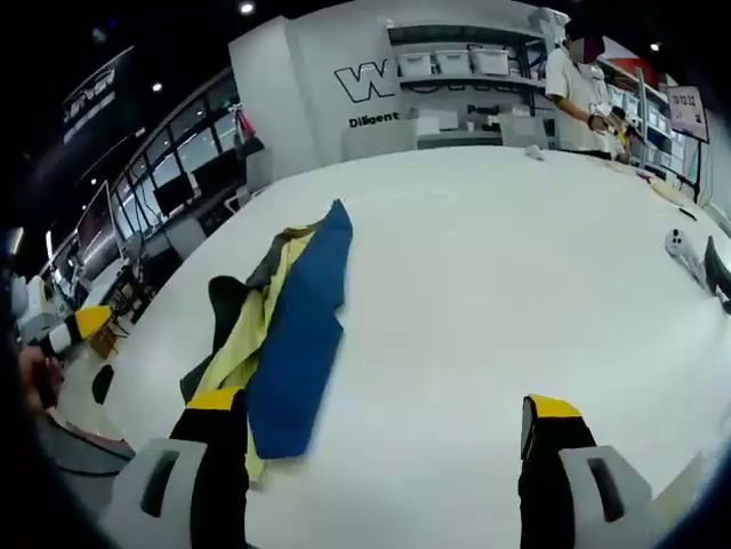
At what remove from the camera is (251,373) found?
20.0cm

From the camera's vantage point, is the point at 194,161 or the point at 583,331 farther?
the point at 194,161

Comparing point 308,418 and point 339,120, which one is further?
point 339,120

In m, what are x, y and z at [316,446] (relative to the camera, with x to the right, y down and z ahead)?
(-0.047, 0.122, 0.149)

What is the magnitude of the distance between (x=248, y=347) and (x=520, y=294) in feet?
0.941

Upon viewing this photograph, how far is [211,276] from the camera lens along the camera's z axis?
41.3 centimetres

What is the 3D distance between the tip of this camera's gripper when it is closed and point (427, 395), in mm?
57

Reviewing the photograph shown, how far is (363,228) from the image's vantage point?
408mm

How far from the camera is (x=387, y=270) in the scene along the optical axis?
11.85 inches

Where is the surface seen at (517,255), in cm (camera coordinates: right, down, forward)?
(18.0, -3.8, 27.3)

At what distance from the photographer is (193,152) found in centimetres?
256.5

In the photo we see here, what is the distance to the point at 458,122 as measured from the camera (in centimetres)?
197.5

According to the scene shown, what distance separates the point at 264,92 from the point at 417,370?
9.807 ft

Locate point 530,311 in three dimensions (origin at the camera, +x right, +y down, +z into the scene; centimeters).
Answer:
(15.0, 2.6, 20.4)

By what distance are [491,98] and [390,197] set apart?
8.413ft

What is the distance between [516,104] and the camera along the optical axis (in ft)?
5.359

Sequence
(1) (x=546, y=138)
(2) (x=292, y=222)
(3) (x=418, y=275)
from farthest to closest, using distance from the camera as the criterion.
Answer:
1. (1) (x=546, y=138)
2. (2) (x=292, y=222)
3. (3) (x=418, y=275)

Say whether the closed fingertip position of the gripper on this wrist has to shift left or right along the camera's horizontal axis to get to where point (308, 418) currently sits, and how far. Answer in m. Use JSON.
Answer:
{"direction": "left", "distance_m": 0.067}

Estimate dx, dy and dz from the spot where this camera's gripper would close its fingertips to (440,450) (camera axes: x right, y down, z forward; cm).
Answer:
(3.1, 5.7, 0.5)

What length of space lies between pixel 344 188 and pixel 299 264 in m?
0.420

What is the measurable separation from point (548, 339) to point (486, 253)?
0.478 feet

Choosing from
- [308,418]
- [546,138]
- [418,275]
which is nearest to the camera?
[308,418]

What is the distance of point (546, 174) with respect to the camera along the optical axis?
20.26 inches

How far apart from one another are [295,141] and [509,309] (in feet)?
9.242

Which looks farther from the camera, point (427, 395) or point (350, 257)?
point (350, 257)

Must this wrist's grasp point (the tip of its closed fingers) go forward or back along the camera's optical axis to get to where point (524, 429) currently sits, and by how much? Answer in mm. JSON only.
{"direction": "back", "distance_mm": 52}

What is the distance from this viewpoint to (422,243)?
33.6 centimetres
